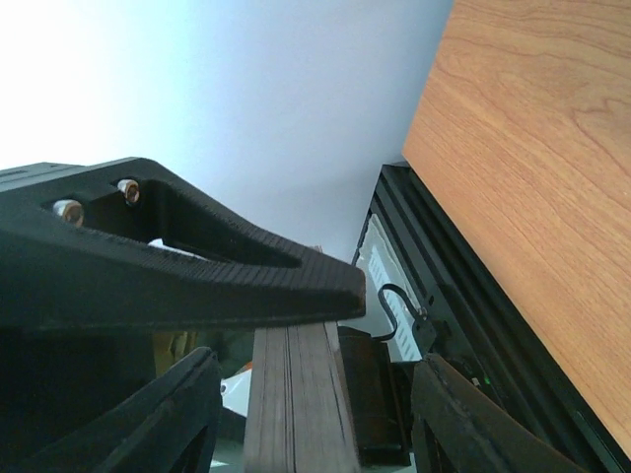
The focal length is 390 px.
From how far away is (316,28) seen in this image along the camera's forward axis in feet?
1.300

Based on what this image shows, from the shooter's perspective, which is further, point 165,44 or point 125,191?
point 165,44

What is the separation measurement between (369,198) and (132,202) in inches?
18.18

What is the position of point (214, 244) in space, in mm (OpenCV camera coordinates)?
(-27, 2, 102)

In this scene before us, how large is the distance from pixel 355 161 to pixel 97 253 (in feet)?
1.489

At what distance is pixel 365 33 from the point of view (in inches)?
15.96

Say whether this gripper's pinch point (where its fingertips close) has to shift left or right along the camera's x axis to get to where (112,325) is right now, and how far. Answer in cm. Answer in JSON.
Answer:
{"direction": "left", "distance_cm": 3.8}

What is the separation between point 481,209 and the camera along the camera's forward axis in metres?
0.300

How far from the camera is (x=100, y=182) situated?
0.090 m

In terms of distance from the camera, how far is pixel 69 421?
9.7cm

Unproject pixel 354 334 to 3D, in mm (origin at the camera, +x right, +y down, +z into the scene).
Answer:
(27, 70, 272)

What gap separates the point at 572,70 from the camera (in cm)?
22.5

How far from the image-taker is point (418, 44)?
16.50 inches

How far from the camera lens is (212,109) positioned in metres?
0.434

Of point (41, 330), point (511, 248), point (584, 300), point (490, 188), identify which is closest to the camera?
point (41, 330)

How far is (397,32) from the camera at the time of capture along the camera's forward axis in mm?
408

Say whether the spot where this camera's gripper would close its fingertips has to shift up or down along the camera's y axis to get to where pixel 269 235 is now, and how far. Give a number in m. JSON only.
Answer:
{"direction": "up", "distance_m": 0.034}

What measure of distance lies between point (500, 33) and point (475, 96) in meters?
0.047

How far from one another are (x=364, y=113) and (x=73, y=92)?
31.9 centimetres

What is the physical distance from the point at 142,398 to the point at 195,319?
15 millimetres

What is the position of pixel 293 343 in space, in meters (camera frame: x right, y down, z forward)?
(-0.004, 0.020, 0.071)

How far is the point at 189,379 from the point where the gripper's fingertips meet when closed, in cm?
3.4

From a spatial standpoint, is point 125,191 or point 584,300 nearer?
point 125,191

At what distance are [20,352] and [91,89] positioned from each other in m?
0.412

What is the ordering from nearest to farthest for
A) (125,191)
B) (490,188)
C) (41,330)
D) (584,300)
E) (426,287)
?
1. (41,330)
2. (125,191)
3. (584,300)
4. (490,188)
5. (426,287)

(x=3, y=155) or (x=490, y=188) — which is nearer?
(x=490, y=188)

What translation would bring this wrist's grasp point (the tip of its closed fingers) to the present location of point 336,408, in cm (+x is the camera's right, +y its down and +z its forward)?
(0.2, -0.8, -3.9)
